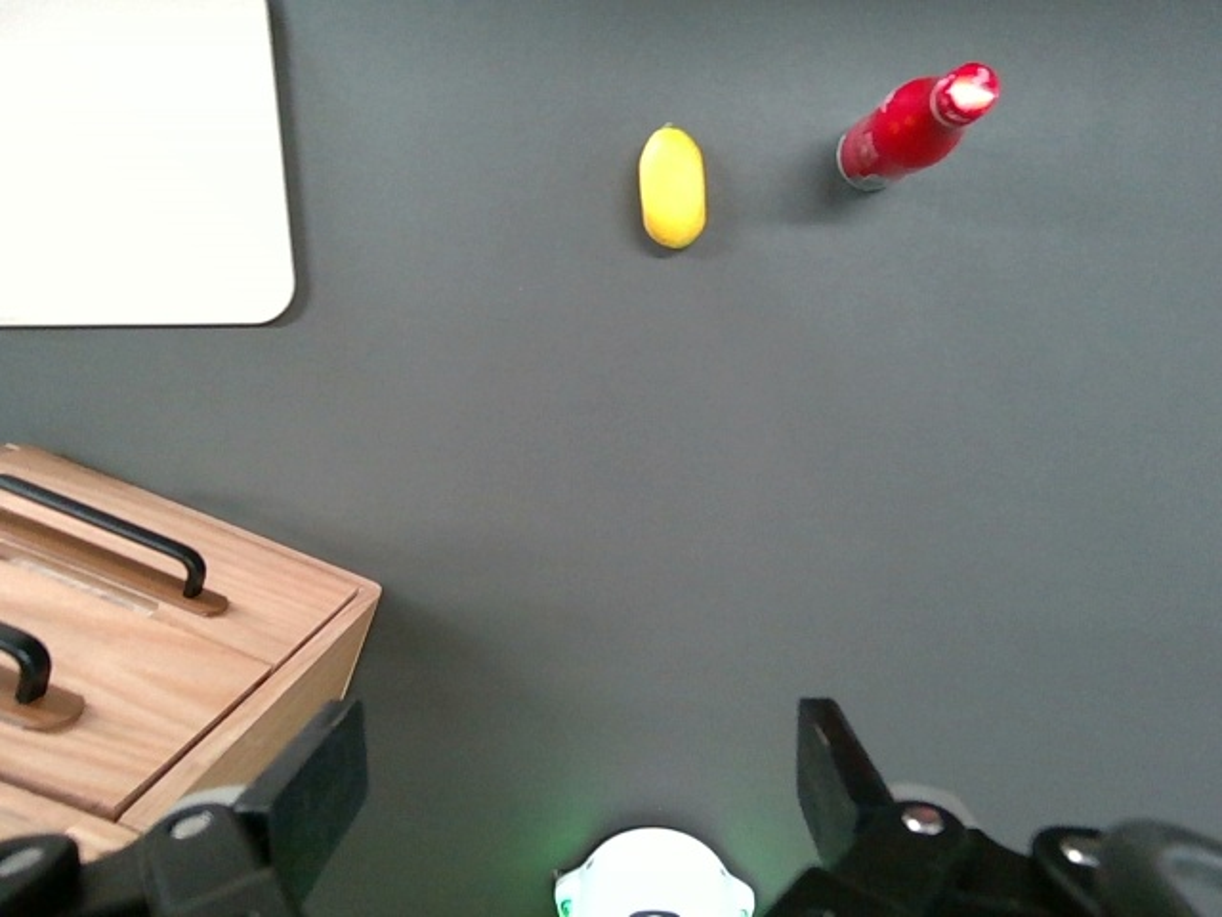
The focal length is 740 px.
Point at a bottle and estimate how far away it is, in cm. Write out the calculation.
Position in the image: (919, 123)
Opposite edges: (891, 93), (945, 155)
Apparent size = sqrt((945 - 891)^2 + (155 - 93)^2) = 82 px
Physical size ≈ 4.8 cm
Depth = focal length * physical size / apparent size = 740 * 4.8 / 82 = 43.3 cm
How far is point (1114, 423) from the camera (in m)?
0.589
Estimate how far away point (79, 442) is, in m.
0.617
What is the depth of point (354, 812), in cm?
13.4
